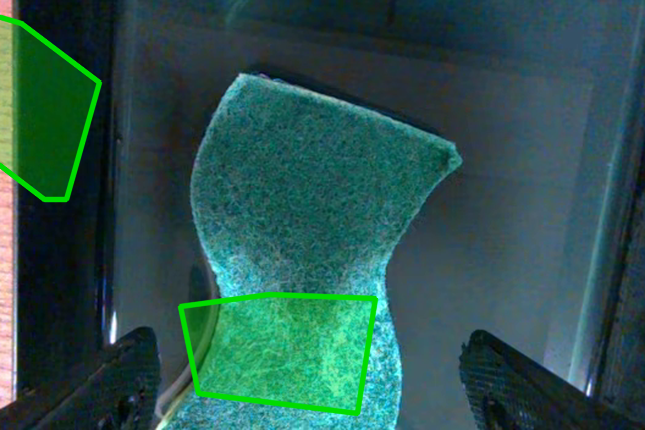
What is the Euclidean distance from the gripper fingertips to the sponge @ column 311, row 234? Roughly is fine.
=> 0.03 m.
